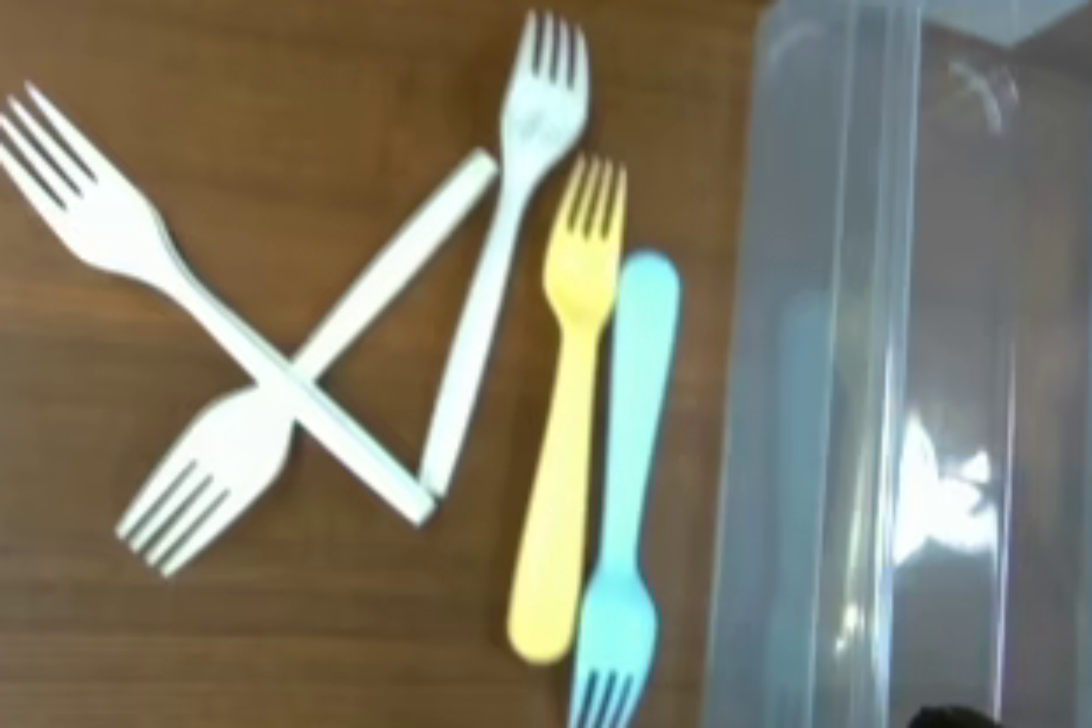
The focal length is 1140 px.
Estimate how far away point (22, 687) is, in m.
0.313
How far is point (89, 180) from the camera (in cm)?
33.9
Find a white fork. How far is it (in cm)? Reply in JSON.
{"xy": [85, 201], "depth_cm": 33.7}
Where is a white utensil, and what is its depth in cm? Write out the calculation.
Position in the image: (544, 106)
Edge pixels: (443, 491), (568, 21)
Span in the image = sqrt((568 - 443)**2 + (491 - 21)**2) = 486 px
Physical span ~ 16.7 cm
Distance = focal length * physical span / span in the image = 1140 * 16.7 / 486 = 39.2 cm
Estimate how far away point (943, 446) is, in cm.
39.9
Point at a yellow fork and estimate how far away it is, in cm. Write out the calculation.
Position in the image: (593, 215)
Edge pixels: (538, 663), (594, 159)
Span in the image = sqrt((594 - 538)**2 + (663 - 159)**2) = 507 px
Physical span ~ 16.5 cm
Distance = focal length * physical span / span in the image = 1140 * 16.5 / 507 = 37.1 cm
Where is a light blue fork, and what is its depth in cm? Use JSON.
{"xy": [614, 656], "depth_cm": 34.8}
